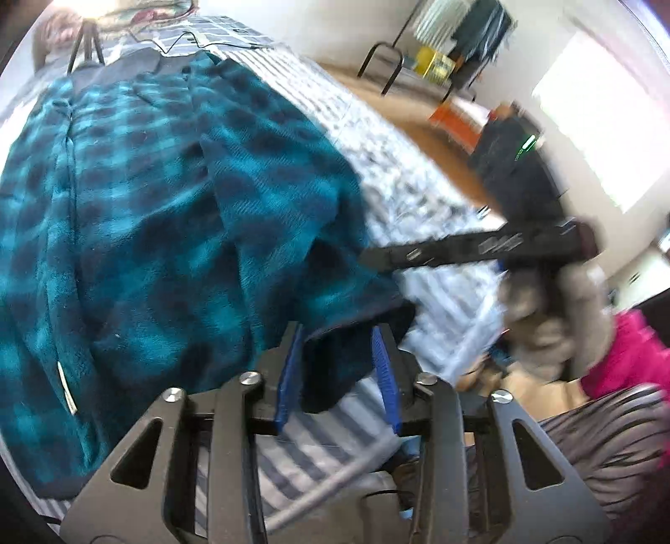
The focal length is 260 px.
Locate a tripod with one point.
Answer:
(89, 42)

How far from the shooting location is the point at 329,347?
16.0 cm

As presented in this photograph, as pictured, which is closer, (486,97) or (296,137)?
(296,137)

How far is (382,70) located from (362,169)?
2.11 meters

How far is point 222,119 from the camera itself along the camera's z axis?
257 mm

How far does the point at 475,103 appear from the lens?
2.26 meters

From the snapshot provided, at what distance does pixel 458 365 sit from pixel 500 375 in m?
0.55

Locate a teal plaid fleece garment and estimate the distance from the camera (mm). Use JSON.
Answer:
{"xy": [146, 218], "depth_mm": 166}

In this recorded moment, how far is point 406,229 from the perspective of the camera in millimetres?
300

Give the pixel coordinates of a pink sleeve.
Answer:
(628,356)

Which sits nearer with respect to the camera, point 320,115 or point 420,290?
point 420,290

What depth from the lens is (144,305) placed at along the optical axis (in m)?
0.14

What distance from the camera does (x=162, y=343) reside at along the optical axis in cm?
13.6

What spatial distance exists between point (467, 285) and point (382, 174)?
18.6 cm

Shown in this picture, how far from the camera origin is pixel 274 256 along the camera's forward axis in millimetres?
178

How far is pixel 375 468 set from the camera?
152 mm

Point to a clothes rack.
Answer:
(463, 26)

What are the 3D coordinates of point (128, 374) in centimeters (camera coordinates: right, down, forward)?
(-13.3, 7.2, 11.4)

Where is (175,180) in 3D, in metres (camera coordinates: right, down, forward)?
(-0.154, -0.080, 0.204)

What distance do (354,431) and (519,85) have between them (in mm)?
3344
